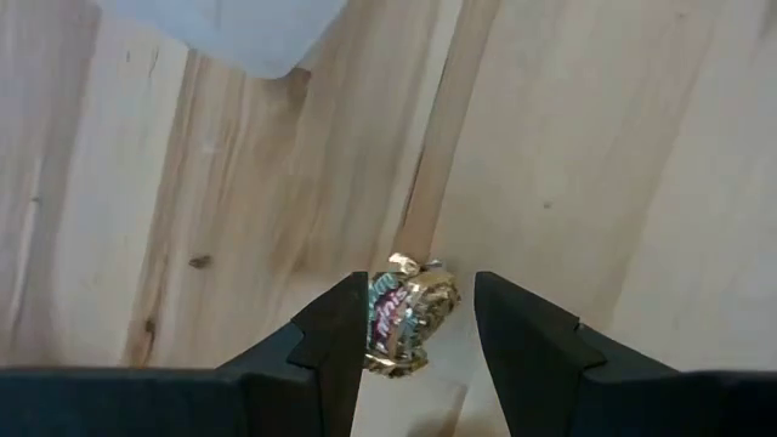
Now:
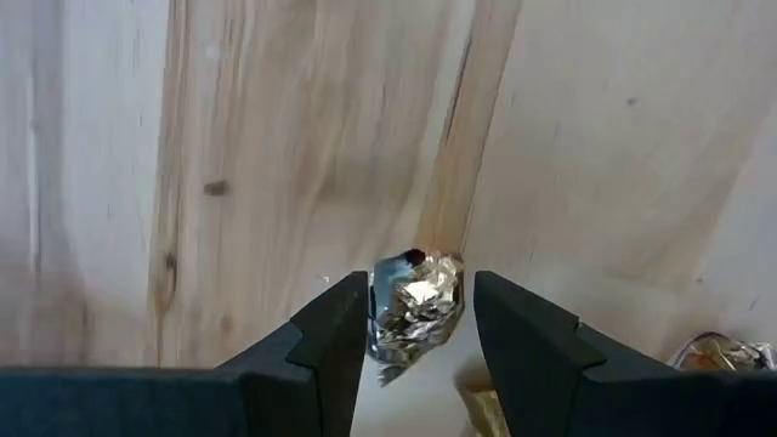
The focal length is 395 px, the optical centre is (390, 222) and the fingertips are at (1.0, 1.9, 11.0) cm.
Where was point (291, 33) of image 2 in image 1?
[277, 139]
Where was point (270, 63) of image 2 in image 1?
[257, 161]
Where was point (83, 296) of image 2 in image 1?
[56, 358]
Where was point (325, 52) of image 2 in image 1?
[304, 158]
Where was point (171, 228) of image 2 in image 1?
[154, 295]
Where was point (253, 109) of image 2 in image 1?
[239, 197]
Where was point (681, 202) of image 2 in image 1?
[589, 282]
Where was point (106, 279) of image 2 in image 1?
[83, 342]
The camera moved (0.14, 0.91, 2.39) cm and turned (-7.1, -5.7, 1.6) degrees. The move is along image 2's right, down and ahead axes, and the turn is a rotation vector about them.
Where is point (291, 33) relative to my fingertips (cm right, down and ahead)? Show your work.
In image 1: (277, 139)
Lens distortion: small
Corrected for the turn = (277, 139) rotated by (7.1, 5.7, -1.6) degrees = (312, 92)
Disparity in y = 92 - 33 = 59 px
Pixels from centre = 92 - 222 = -130 px
Depth = (focal length * move down - pixels from centre * move ahead) / disparity = (395 * 0.91 - (-130) * 2.39) / 59 = (359.45 - (-310.7)) / 59 = 670.15 / 59 = 11.4 cm
Right of the camera = (x - centre x) * depth / focal length = (291 - 390) * 11.4 / 395 = -2.9 cm
Down from the camera = (y - centre y) * depth / focal length = (33 - 222) * 11.4 / 395 = -5.5 cm
From the fingertips = (right, down, depth) - fingertips = (-2.9, -5.5, 11.4) - (1.0, 1.9, 11.0) = (-3.9, -7.4, 0.4) cm
Between the fingers? no
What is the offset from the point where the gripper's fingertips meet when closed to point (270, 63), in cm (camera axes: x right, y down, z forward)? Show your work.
In image 1: (257, 161)
Lens distortion: small
Corrected for the turn = (257, 161) rotated by (7.1, 5.7, -1.6) degrees = (294, 115)
Disparity in y = 115 - 63 = 52 px
Pixels from centre = 115 - 222 = -107 px
Depth = (focal length * move down - pixels from centre * move ahead) / disparity = (395 * 0.91 - (-107) * 2.39) / 52 = (359.45 - (-255.73)) / 52 = 615.18 / 52 = 11.8 cm
Right of the camera = (x - centre x) * depth / focal length = (270 - 390) * 11.8 / 395 = -3.6 cm
Down from the camera = (y - centre y) * depth / focal length = (63 - 222) * 11.8 / 395 = -4.7 cm
From the fingertips = (right, down, depth) - fingertips = (-3.6, -4.7, 11.8) - (1.0, 1.9, 11.0) = (-4.6, -6.6, 0.8) cm
Between the fingers? no
